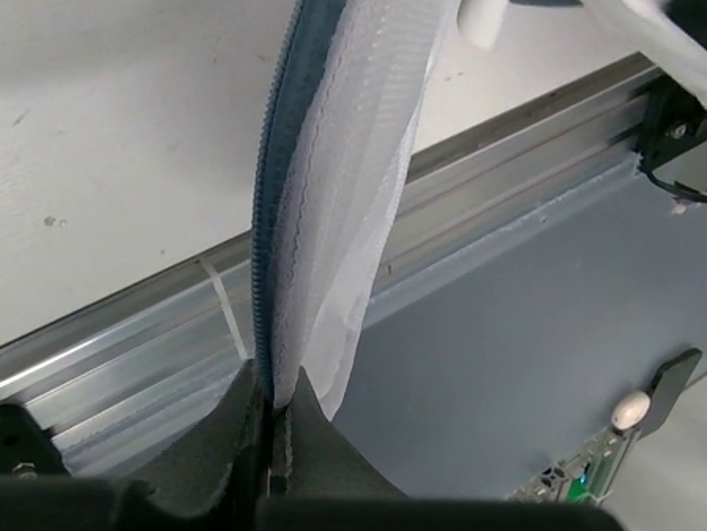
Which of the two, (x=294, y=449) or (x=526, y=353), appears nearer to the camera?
(x=294, y=449)

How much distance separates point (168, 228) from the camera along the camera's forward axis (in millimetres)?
263

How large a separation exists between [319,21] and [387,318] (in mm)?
303

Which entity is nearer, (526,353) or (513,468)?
(526,353)

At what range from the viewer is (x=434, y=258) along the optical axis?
379mm

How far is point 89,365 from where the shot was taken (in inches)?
10.88

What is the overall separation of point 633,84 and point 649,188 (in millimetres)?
113

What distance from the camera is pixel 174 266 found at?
0.276m

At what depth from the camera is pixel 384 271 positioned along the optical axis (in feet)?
1.173

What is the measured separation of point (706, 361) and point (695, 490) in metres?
0.492

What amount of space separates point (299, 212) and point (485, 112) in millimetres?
256

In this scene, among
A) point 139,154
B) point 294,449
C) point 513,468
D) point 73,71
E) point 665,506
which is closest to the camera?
point 294,449

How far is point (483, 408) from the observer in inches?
21.49

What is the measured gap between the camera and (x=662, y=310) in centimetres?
65.2

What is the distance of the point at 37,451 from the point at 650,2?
29.4 cm

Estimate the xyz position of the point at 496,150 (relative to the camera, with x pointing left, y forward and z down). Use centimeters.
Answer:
(-7.9, 35.5, -6.3)

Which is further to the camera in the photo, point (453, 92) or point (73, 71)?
point (453, 92)

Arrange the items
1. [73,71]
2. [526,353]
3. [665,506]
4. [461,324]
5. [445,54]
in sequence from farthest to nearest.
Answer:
[665,506] → [526,353] → [461,324] → [445,54] → [73,71]

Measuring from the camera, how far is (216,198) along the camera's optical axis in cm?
26.9

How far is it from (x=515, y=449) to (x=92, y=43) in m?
0.578

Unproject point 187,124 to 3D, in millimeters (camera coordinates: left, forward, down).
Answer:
(66, 243, -56)

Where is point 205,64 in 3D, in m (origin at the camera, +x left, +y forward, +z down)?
(0.056, 0.234, -0.076)

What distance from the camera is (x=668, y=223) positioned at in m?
0.537
